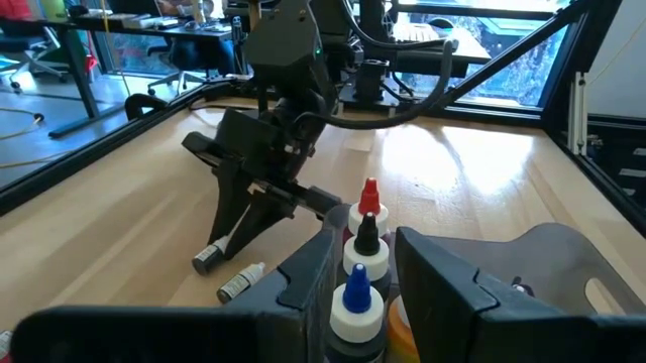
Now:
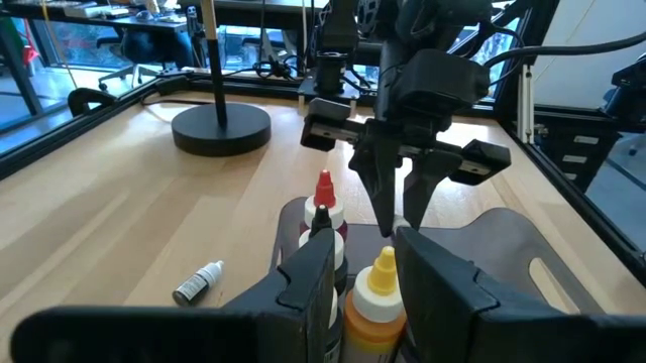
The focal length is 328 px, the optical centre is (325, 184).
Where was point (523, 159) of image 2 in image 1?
[574, 172]
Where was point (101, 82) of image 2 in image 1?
[150, 87]
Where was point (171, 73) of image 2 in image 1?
[216, 79]
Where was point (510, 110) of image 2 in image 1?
[560, 119]
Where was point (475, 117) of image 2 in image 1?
[520, 126]
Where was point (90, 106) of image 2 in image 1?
[143, 110]
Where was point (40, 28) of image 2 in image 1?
[100, 39]
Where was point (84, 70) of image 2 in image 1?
[136, 76]
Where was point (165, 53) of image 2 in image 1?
[206, 61]
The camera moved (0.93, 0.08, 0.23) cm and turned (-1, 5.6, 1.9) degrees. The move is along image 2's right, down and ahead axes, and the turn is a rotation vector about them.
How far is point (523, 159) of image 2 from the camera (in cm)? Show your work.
Match in image 1: (574, 172)
Lens distortion: small
Without the rotation = (574, 172) rotated by (1, -5.6, -1.9) degrees = (526, 160)
Parallax in x = 526 - 523 = 3 px, too small to triangulate
Depth by eye: about 54.9 cm
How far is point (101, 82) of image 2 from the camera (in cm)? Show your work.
Match in image 1: (150, 87)
Lens distortion: small
Without the rotation = (150, 87) rotated by (1, -5.6, -1.9) degrees = (102, 81)
Parallax in x = 102 - 101 = 1 px, too small to triangulate
Depth by eye: about 330.7 cm
